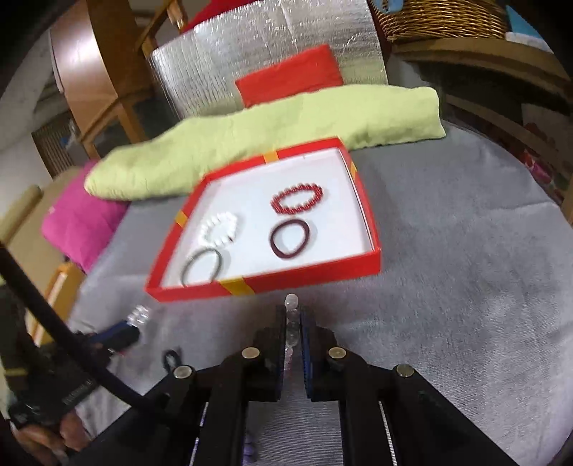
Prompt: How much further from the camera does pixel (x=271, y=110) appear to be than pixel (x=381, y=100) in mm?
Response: About 91 mm.

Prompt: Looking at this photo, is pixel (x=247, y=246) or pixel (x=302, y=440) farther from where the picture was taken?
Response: Pixel (x=247, y=246) is more distant.

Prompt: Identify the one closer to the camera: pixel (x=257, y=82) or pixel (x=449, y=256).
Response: The closer one is pixel (x=449, y=256).

